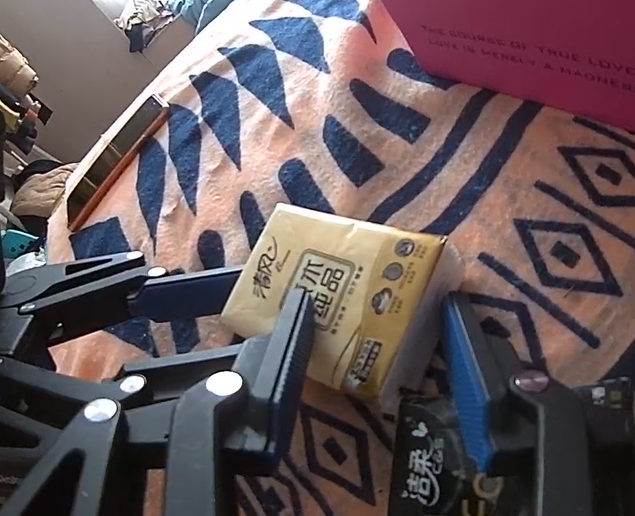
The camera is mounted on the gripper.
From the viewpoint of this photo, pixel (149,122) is 34.9 centimetres away.
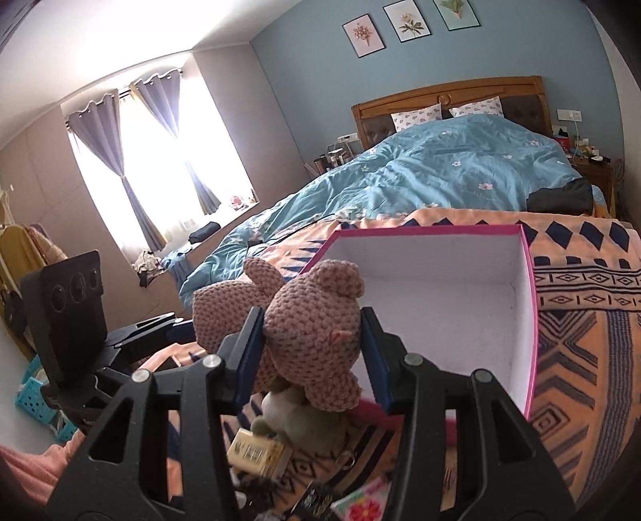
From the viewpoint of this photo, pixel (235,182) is 255.0 centimetres away.
